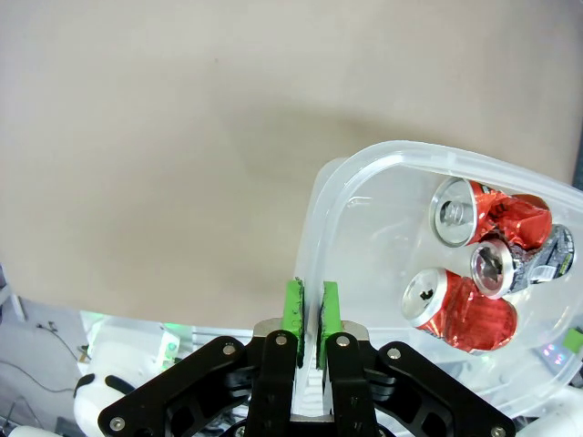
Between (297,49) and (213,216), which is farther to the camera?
(213,216)

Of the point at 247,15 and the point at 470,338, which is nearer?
the point at 470,338

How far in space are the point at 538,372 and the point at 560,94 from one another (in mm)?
543

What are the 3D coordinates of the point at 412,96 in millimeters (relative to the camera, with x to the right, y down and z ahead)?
(136, -143, 338)

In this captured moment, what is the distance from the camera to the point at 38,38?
0.260 meters

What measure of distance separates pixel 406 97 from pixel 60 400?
8.726 feet

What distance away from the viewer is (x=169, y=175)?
34.6 centimetres

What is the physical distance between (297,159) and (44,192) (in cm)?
32.0

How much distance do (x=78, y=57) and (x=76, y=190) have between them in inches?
6.21

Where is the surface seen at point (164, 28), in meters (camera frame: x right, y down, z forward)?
(-0.132, -0.202, 0.284)

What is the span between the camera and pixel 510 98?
34.5 centimetres

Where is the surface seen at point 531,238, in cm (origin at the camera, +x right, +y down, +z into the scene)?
(17.2, 1.1, 19.3)

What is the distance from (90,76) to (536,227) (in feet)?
1.443

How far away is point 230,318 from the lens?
43.0 centimetres

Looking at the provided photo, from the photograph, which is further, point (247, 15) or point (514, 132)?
point (514, 132)

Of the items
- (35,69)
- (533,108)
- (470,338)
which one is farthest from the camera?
(533,108)

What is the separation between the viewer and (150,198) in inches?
13.94

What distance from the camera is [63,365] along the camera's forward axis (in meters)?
1.588

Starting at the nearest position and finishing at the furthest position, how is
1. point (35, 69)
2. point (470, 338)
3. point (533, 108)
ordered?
point (470, 338), point (35, 69), point (533, 108)

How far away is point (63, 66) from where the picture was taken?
280 mm

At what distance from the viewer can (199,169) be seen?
13.70 inches

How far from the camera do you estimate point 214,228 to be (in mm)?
376

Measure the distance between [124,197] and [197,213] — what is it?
0.295 feet
